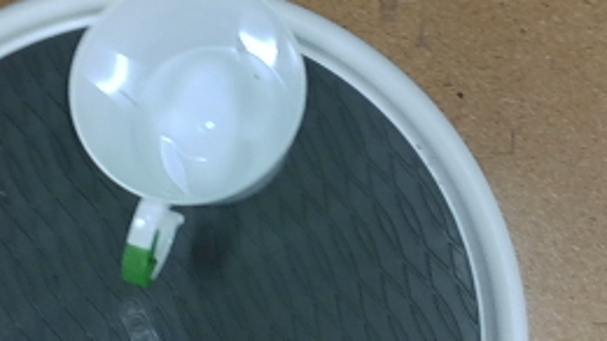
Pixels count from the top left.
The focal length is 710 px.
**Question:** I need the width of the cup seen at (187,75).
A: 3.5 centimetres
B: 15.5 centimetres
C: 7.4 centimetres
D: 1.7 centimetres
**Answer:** C

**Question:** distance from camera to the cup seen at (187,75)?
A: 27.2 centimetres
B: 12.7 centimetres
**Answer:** A

